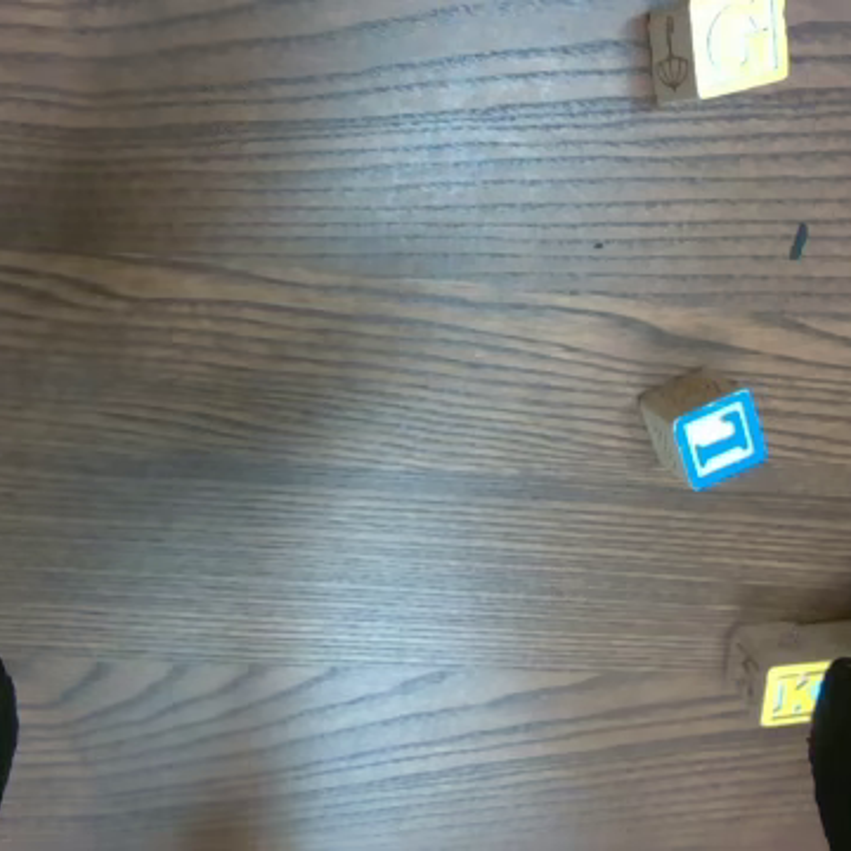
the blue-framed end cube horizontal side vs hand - Right
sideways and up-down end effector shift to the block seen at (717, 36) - Right: 0.10 meters; up: 0.08 meters
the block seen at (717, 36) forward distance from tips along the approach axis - 0.19 meters
